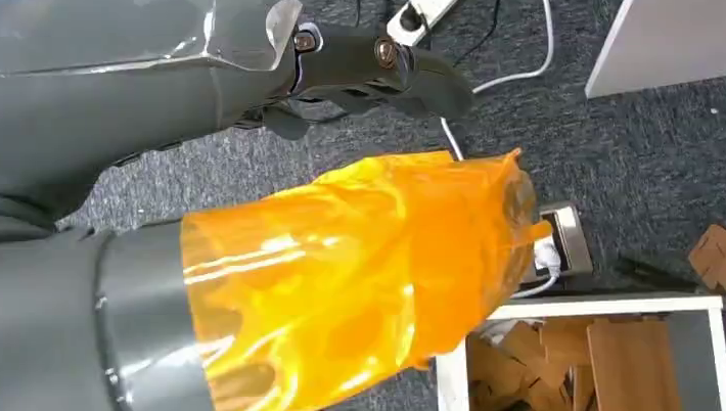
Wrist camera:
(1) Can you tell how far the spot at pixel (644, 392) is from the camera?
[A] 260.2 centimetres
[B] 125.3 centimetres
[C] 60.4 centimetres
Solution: C
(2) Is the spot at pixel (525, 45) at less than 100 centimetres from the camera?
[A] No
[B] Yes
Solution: B
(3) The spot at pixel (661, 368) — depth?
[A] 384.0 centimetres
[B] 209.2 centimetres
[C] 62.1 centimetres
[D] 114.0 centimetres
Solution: C
